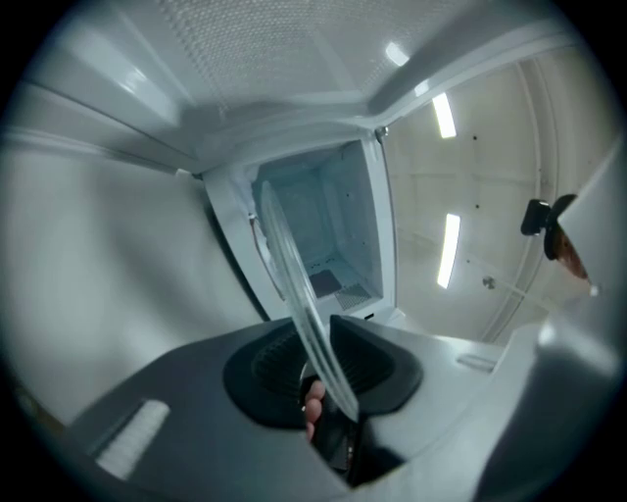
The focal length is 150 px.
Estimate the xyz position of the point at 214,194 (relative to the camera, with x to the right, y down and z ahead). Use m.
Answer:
(-0.109, -0.055, 0.139)

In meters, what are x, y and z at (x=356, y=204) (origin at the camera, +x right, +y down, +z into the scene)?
(0.082, -0.080, 0.278)

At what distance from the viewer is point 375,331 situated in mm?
70

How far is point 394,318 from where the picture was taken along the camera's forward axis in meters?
0.253

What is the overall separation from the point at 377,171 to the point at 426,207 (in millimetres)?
3151

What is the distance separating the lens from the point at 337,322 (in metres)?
0.087

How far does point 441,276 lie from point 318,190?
2.375m

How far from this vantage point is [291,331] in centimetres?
8.3

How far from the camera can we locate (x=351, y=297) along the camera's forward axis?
288mm

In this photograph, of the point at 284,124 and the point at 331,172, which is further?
the point at 331,172

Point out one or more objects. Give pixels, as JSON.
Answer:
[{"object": "clear glass turntable plate", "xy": [292, 279]}]

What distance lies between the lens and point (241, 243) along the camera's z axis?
0.165 m

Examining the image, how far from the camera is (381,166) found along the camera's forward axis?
0.584 ft

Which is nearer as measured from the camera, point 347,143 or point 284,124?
point 284,124

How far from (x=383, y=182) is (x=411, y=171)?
320.7 cm

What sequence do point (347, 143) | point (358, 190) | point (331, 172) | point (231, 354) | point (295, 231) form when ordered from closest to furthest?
point (231, 354)
point (347, 143)
point (358, 190)
point (331, 172)
point (295, 231)

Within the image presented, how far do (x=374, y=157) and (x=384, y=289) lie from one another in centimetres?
21.7

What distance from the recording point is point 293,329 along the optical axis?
0.085 metres
